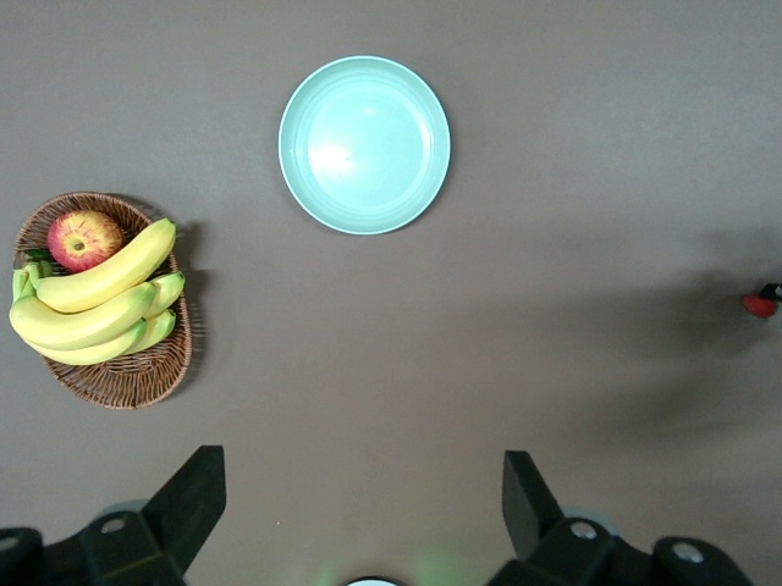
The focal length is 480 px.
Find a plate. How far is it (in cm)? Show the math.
Pixel: (364, 137)
Opposite edges: (364, 56), (364, 233)
Span in pixels = 233 - 56 = 177 px
Physical span ~ 19.8 cm
Distance from the camera = focal length * physical span / span in pixels = 480 * 19.8 / 177 = 53.7 cm
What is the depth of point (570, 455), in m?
0.653
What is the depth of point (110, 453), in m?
0.672
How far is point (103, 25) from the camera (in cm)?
54.5
